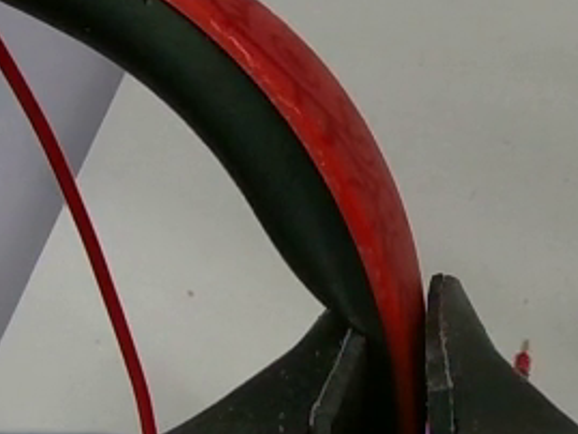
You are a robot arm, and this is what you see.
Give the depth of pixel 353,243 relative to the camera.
approximately 11.1 cm
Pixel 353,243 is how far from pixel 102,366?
approximately 70.6 cm
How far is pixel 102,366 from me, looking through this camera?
approximately 78.4 cm
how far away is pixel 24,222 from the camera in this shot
approximately 94.0 cm
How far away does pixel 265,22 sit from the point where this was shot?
approximately 11.5 cm
